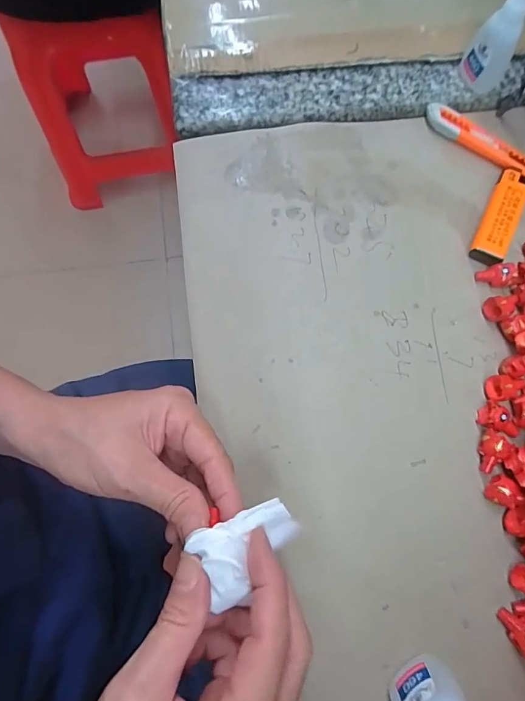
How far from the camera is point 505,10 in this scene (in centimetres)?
29.5

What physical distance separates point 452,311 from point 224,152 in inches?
8.26

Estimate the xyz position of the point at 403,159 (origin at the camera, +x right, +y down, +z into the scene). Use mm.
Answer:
(112, -152, 336)

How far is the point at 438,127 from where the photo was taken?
336 mm

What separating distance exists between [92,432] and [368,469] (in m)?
0.17

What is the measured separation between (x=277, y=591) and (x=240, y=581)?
0.81 inches

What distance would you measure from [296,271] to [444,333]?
113mm

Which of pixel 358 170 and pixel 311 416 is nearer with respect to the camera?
pixel 311 416

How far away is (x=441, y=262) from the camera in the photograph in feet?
1.01

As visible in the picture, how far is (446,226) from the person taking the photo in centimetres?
31.4

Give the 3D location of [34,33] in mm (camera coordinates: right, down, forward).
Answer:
(-388, -540, 719)

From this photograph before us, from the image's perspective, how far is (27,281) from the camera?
3.551ft

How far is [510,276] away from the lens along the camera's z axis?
0.30 m

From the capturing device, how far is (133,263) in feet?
3.58

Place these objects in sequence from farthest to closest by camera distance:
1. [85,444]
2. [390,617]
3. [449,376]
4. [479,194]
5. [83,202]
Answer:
[83,202], [479,194], [449,376], [390,617], [85,444]

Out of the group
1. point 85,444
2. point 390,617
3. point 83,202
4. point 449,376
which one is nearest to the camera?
point 85,444

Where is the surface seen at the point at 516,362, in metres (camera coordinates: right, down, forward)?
(0.166, 0.008, 0.276)

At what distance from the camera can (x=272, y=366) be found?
0.29 m

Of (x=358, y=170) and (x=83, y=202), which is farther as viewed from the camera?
(x=83, y=202)

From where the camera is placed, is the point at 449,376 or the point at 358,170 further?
the point at 358,170

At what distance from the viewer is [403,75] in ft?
1.14

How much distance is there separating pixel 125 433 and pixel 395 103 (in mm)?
329

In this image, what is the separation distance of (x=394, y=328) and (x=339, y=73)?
219mm
